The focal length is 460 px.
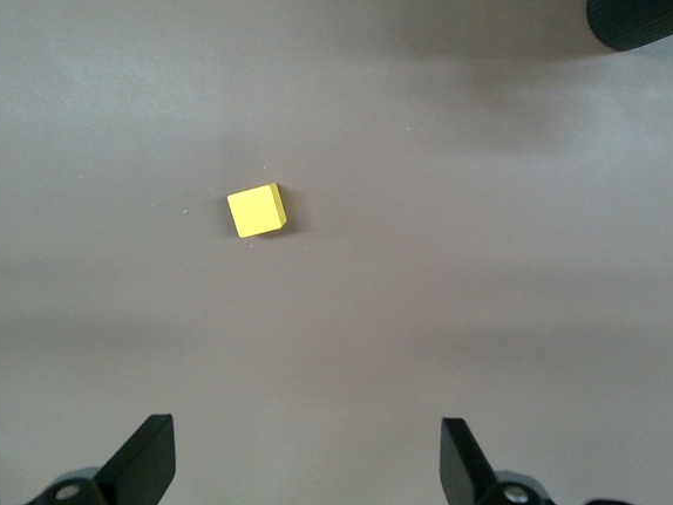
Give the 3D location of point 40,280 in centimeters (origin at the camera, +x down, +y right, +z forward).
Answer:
(3.6, -37.8, 57.8)

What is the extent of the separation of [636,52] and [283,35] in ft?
1.286

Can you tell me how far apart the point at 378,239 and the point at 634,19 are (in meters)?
0.330

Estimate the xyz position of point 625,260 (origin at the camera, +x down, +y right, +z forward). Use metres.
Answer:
(0.010, 0.355, 0.548)

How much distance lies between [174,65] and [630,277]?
1.969ft

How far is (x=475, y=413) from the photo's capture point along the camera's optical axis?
59.6 centimetres

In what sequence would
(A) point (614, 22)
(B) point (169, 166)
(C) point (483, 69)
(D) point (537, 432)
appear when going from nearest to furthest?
1. (A) point (614, 22)
2. (C) point (483, 69)
3. (B) point (169, 166)
4. (D) point (537, 432)

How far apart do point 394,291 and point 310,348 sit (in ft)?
0.434

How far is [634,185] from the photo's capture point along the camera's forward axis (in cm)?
52.9

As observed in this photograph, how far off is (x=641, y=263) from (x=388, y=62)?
0.391m

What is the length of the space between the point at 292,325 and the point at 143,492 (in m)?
0.454

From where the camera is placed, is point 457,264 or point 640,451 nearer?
point 457,264

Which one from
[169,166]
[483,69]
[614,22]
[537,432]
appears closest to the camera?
[614,22]

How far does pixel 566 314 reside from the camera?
564mm

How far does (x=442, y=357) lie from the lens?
22.88 inches

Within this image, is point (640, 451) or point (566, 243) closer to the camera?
point (566, 243)

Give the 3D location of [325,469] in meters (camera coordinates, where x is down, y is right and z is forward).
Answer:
(0.302, -0.016, 0.621)

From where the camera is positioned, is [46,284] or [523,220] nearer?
[523,220]

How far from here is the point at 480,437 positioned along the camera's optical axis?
60.3 centimetres

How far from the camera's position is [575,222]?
0.540 meters

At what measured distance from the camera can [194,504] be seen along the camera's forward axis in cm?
64.1

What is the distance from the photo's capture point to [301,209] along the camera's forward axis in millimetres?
549

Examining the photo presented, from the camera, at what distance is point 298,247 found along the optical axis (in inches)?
22.00
